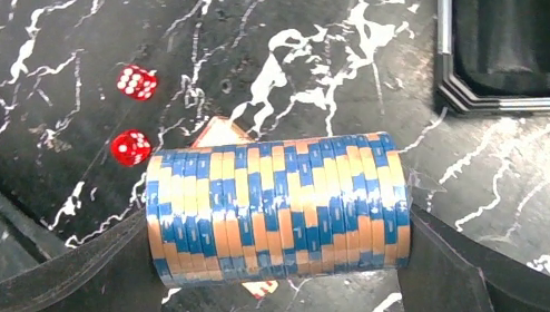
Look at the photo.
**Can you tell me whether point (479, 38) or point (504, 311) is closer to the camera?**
Point (504, 311) is closest.

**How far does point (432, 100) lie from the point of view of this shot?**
Roughly 27.1 cm.

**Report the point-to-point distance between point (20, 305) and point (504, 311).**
I'd say 7.0 cm.

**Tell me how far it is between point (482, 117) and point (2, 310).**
The distance is about 25.2 cm.

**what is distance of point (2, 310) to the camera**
6.7 cm.

